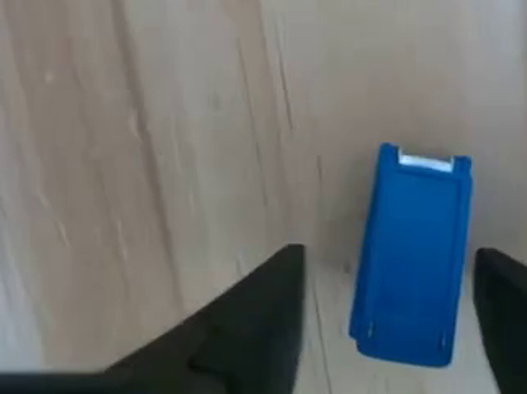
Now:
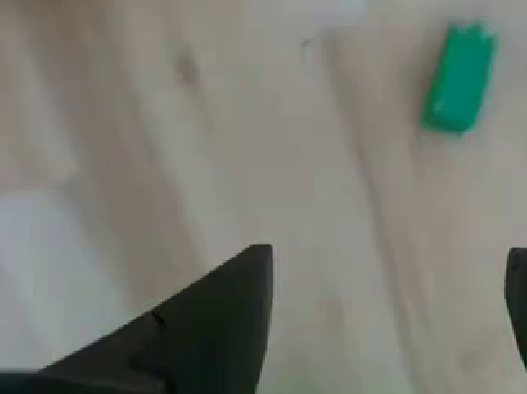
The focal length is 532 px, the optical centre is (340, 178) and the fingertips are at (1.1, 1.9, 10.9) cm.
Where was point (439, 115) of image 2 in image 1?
out of view
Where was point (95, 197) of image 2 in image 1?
[22, 149]
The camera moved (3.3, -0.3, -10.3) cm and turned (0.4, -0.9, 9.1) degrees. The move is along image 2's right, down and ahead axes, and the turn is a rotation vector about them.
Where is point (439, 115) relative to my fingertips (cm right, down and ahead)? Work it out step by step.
Same point in image 1: out of view, so can't triangulate
Depth by eye ≈ 17.8 cm
Right of the camera = (x − centre x) × depth ÷ focal length = (439 − 340) × 17.8 ÷ 532 = 3.3 cm
Down from the camera = (y − centre y) × depth ÷ focal length = (115 − 178) × 17.8 ÷ 532 = -2.1 cm
From the fingertips = (right, down, depth) − fingertips = (3.3, -2.1, 17.8) − (1.1, 1.9, 10.9) = (2.2, -4.0, 6.9) cm
Between the fingers? no
